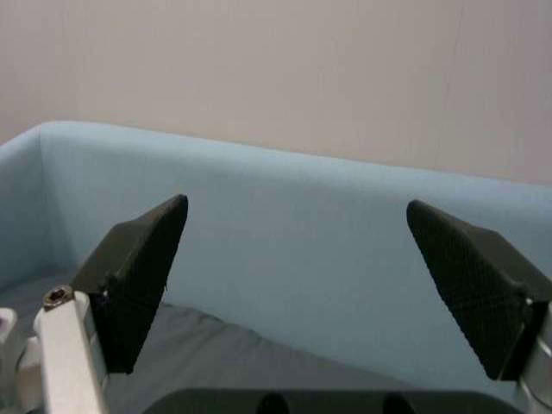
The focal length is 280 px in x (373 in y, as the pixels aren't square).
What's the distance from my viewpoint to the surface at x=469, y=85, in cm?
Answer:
Approximately 59.9cm.
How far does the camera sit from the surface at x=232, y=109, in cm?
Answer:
The surface at x=232, y=109 sits about 76.7cm away.
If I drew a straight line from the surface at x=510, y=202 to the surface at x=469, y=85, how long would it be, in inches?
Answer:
About 8.0in apart.
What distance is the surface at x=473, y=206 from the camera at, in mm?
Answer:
It's about 590mm away.
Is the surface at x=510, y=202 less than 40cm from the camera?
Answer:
Nope.
